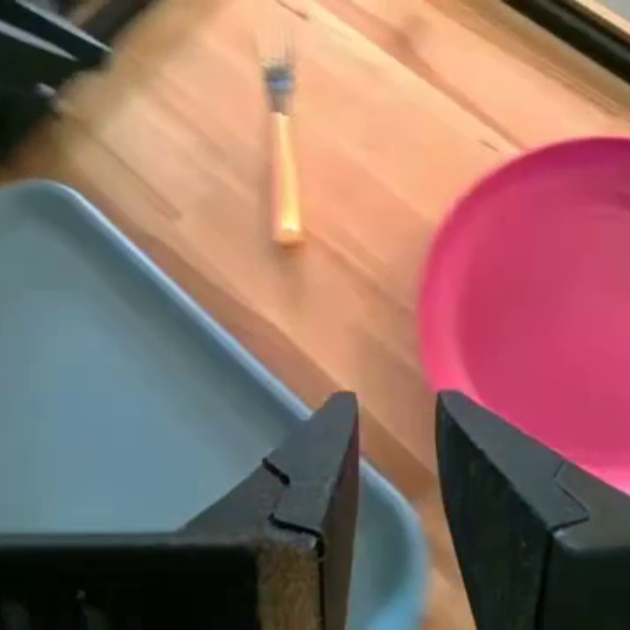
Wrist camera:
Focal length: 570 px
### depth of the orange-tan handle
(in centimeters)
44.6

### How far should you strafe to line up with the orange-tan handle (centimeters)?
left 6.0

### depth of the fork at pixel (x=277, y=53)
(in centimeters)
47.7

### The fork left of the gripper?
Yes.

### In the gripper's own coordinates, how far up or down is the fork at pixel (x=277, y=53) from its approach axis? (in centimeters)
up 9.6

